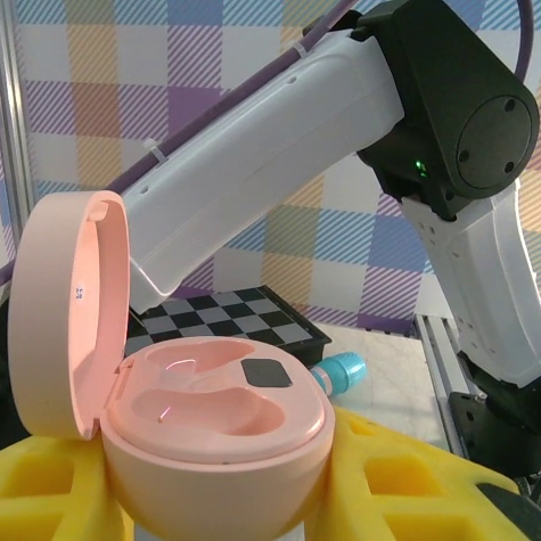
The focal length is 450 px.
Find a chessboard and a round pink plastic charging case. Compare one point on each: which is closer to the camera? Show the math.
Chessboard: pixel (256, 313), depth ≈ 64.4 cm
Round pink plastic charging case: pixel (215, 456), depth ≈ 6.0 cm
Depths: 6.0 < 64.4
Answer: round pink plastic charging case
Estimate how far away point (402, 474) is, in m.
0.069
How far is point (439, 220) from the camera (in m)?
0.292
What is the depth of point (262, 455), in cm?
6.1
